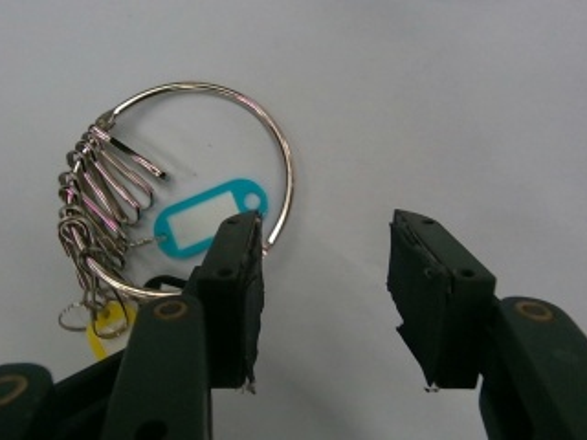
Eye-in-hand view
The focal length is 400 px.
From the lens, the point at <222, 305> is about 7.5 centimetres away.
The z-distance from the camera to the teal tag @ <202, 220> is 16.4 centimetres.
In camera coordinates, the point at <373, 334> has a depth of 16.1 centimetres.
